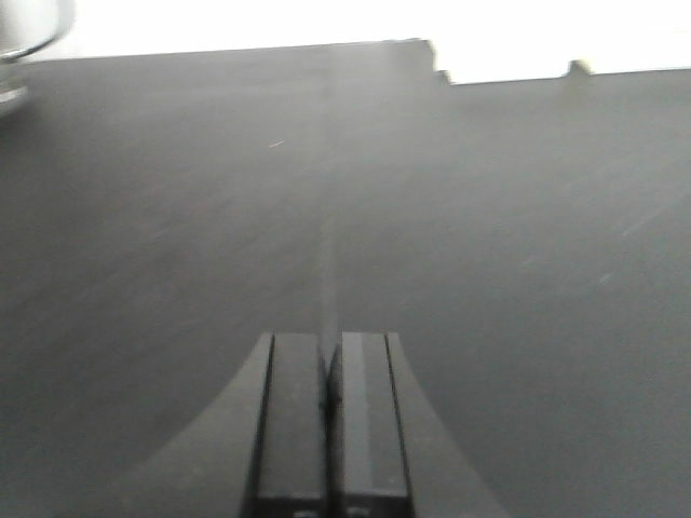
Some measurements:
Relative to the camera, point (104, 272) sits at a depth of 0.37 m.
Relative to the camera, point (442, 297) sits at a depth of 0.33 m.
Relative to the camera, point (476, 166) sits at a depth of 0.46 m.
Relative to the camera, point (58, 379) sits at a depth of 0.29 m.
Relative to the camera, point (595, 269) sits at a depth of 0.34 m.
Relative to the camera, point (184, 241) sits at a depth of 0.40 m.
